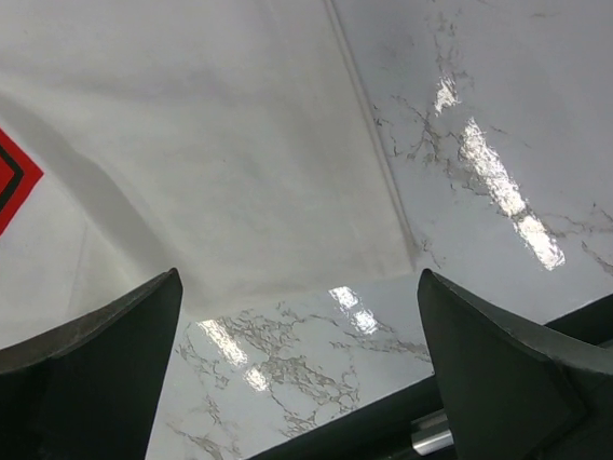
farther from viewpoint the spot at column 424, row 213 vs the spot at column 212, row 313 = the spot at column 212, row 313
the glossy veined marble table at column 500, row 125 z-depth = 19.6 cm
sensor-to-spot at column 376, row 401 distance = 26.4 cm
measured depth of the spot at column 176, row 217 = 24.7 cm
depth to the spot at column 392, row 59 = 19.5 cm
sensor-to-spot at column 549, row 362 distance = 7.2 cm
